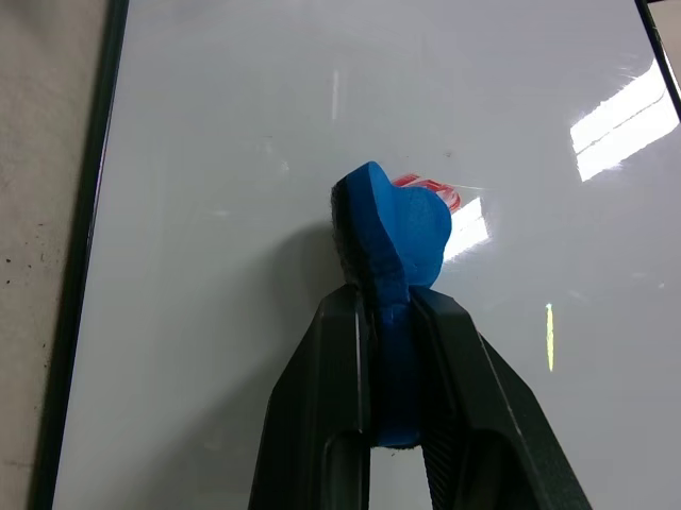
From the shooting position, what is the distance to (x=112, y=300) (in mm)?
114

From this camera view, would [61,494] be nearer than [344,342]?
No

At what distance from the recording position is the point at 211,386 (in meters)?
0.107

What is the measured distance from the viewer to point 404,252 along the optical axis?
0.102 meters

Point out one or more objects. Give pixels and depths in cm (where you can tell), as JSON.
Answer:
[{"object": "drawing", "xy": [437, 190]}, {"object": "eraser", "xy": [392, 238], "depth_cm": 10.0}]

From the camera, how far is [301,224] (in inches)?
4.93

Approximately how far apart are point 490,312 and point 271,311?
66mm

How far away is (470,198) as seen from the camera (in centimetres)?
13.8

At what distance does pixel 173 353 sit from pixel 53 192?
63 millimetres

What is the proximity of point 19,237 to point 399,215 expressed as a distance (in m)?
0.102

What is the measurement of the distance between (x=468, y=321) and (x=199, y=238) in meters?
0.079

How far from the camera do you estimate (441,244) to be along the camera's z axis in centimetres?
11.0

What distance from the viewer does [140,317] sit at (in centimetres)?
11.2

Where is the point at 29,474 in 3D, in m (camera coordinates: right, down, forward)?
(-0.074, 0.054, 0.101)

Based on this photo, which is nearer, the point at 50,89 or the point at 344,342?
the point at 344,342

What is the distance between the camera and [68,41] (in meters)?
0.139

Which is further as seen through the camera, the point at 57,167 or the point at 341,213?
the point at 57,167

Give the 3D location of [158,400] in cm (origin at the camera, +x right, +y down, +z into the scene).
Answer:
(-4.5, 3.7, 10.5)
